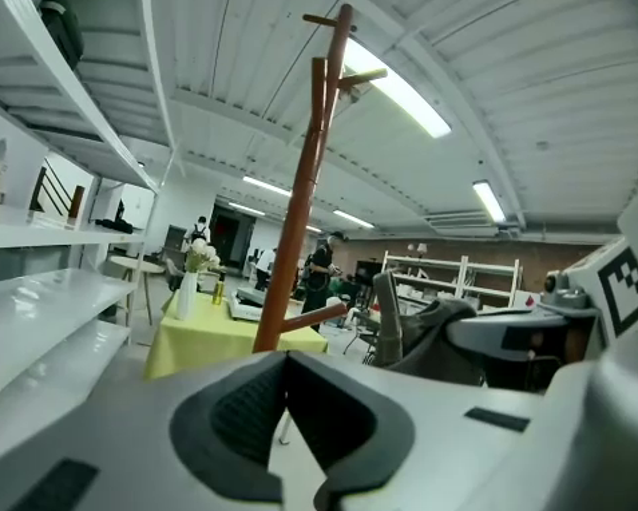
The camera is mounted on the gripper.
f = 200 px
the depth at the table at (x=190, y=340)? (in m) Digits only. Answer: 0.64
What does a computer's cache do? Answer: A cache keeps frequently used data close at hand so the computer can get to it faster.
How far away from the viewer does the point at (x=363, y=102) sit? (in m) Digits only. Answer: 1.70
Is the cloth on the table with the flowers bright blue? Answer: No, it's yellow-green.
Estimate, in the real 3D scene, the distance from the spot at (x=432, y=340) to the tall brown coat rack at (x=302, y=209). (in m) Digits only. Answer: 0.20
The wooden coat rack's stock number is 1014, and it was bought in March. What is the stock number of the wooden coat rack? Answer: 1014
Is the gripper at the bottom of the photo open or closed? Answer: The gripper looks partly open, with a gap between its dark fingers.
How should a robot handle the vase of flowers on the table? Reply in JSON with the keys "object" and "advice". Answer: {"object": "vase of flowers", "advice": "Grip the vase gently around its body, keep it upright and avoid crushing the flowers."}
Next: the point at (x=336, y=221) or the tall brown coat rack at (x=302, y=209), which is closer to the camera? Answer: tall brown coat rack at (x=302, y=209)
